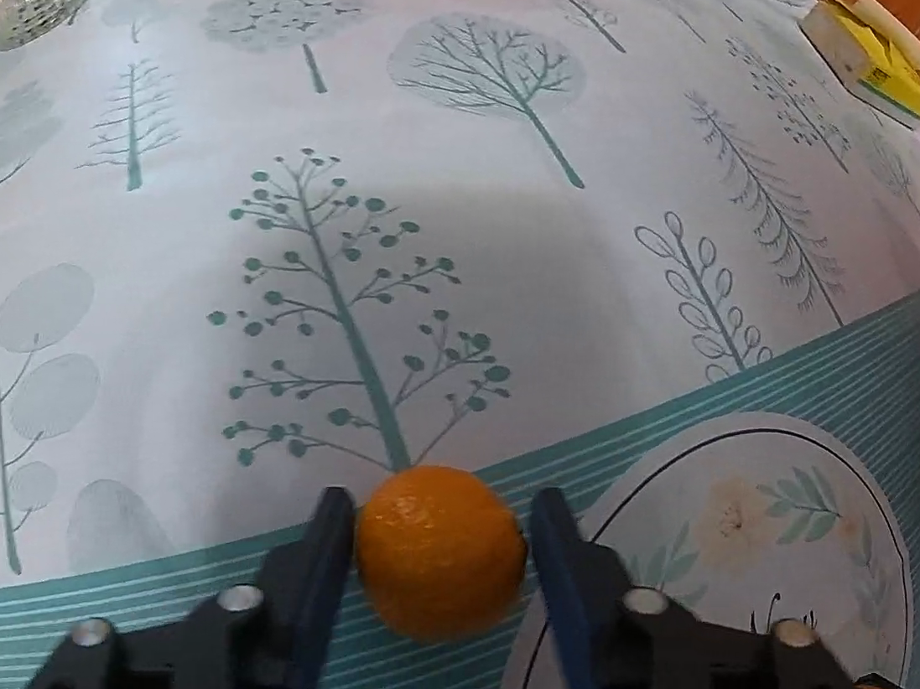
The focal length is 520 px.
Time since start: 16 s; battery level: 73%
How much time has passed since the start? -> 16 s
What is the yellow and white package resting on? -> The yellow and white package is on a cloth printed with trees.
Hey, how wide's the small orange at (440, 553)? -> 1.4 inches.
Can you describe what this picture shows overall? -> A dark two-fingered gripper is at an orange on a pale cloth printed with green and grey trees. A striped green band crosses the cloth, and a round shape with a floral design is at the lower right. Part of a yellow and white package shows in the top right corner.
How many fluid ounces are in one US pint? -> One US pint is 16 US fluid ounces.
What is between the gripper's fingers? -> An orange
